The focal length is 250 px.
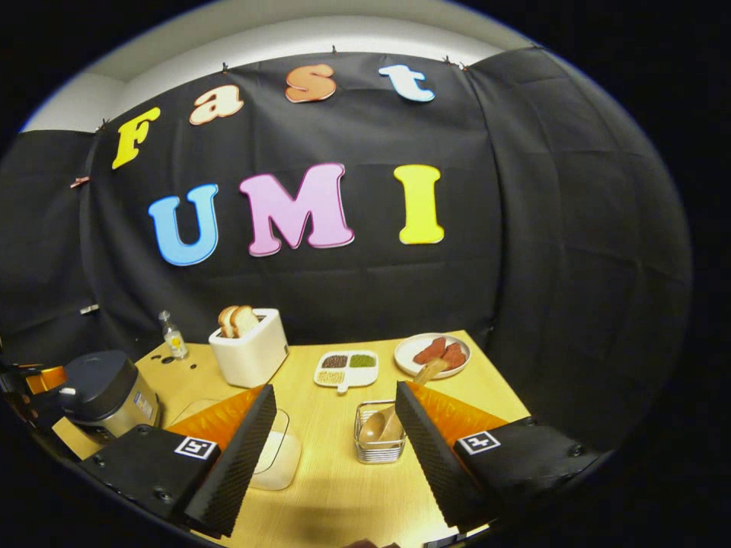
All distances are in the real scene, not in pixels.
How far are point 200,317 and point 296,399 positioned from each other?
0.607m

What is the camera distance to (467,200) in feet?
2.778

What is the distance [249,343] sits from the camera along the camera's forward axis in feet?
1.655

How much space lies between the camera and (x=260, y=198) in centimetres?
75.5

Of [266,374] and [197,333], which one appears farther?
[197,333]

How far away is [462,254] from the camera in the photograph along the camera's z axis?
2.879 ft

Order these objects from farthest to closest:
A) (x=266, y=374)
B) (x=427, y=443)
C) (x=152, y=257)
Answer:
(x=152, y=257)
(x=266, y=374)
(x=427, y=443)

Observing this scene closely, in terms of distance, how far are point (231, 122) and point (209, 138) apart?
0.117m

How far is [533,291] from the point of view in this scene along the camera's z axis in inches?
30.56

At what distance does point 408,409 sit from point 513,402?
455 mm

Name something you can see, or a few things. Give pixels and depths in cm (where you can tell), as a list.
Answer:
- wire chopstick holder [378, 449]
- cooker [106, 396]
- white toaster [250, 346]: 50.7 cm
- wooden table [330, 495]
- small bottle [172, 335]: 60.2 cm
- compartment dish [346, 367]: 59.3 cm

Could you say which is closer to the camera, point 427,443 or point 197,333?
point 427,443

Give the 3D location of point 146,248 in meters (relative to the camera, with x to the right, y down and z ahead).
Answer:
(-0.907, -0.133, 0.711)

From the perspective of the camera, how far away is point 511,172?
0.780m

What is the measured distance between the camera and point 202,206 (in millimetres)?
727

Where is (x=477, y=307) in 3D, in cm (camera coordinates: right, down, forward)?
(46.4, 14.9, 92.4)

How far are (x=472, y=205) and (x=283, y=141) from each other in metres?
0.753

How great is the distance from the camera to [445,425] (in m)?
0.087
